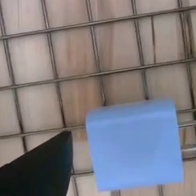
Query: Can the hand, opened 3.4 inches, get around the pale blue block located at column 133, row 145? Answer yes or no.
Result: Yes.
Query: From this vantage point, how far off is the pale blue block located at column 133, row 145?
Result: I'd say 5.0 inches.
